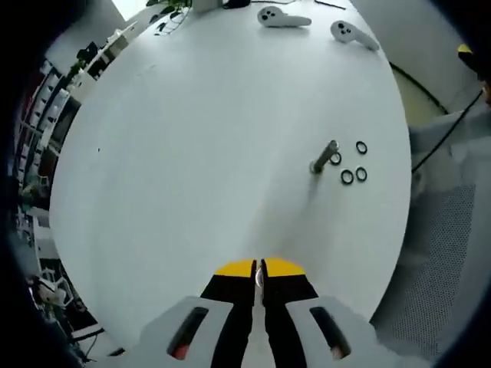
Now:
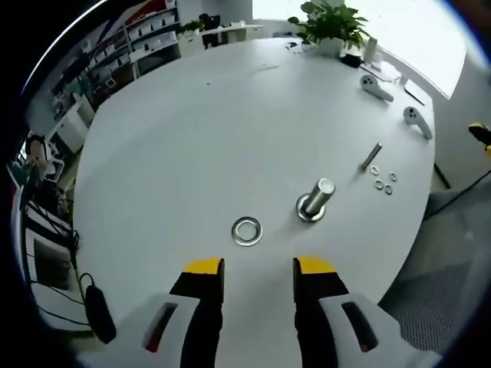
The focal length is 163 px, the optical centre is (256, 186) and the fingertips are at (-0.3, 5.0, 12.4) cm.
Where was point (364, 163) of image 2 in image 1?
[318, 164]
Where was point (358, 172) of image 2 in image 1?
[315, 175]
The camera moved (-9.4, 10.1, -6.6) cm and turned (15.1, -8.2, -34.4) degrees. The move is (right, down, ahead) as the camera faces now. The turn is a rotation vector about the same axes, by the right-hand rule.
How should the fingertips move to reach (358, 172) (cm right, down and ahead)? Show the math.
In image 1: (315, 175)
Lens distortion: noticeable, but triangulation still works here
With the camera's turn undone = (315, 175) rotated by (-15.1, 8.2, 34.4) degrees = (327, 264)
Shift in y = 264 − 172 = 92 px
Pixels from centre = 264 − 186 = 78 px
Depth = (focal length × move down − pixels from centre × move ahead) / shift = (163 × 10.1 − 78 × (-6.6)) / 92 = (1646.3 − (-514.8)) / 92 = 2161.1 / 92 = 23.5 cm
Right of the camera ≈ 17.3 cm
Down from the camera ≈ -2.5 cm
From the fingertips = (right, down, depth) − fingertips = (17.3, -2.5, 23.5) − (-0.3, 5.0, 12.4) = (17.6, -7.5, 11.1) cm
Between the fingers? no
